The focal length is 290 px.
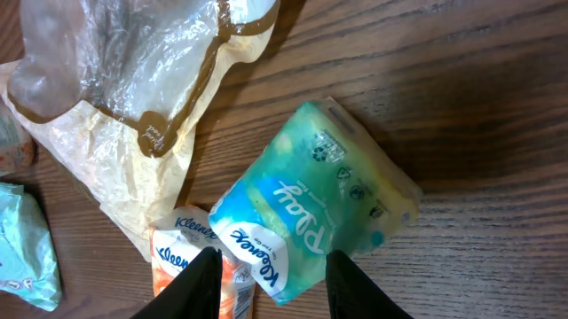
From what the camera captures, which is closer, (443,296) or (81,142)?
(443,296)

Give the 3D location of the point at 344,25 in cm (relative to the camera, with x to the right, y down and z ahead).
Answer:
(2.3, -4.8, 10.4)

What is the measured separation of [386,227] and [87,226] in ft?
0.763

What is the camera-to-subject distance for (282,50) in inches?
4.61

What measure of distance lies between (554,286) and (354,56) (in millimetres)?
107

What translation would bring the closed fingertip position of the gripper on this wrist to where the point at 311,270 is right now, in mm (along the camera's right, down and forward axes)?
(12, 7, 13)

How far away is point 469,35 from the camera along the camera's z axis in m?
0.090

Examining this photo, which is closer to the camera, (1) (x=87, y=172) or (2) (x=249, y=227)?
(2) (x=249, y=227)

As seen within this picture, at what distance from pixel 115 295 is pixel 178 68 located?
0.214 meters

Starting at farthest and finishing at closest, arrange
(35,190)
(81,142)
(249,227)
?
(35,190), (81,142), (249,227)

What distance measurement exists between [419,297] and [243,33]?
0.427ft

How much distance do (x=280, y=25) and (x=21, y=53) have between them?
19.5cm

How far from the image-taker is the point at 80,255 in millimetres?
245

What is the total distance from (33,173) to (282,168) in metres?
0.250

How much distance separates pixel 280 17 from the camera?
0.373 ft

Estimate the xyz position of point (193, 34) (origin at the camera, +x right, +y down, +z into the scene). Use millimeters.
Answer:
(-35, -49, 114)

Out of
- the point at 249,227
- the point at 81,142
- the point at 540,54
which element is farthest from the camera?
the point at 81,142

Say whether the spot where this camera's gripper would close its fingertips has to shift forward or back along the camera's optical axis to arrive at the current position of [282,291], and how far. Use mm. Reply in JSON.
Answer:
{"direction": "forward", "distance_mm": 22}

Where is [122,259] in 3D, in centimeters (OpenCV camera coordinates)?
(-12.0, 7.7, 21.7)

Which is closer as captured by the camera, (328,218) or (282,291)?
(328,218)

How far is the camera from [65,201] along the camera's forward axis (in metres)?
0.229

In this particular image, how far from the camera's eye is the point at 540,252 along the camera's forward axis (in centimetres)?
9.8

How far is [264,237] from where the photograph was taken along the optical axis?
0.113 m

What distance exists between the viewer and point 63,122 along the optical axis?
13.9 cm

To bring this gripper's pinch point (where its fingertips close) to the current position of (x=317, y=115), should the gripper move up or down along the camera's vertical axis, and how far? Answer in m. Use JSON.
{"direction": "up", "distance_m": 0.049}

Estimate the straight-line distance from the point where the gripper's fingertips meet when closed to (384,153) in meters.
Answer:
0.054

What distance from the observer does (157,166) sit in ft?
0.464
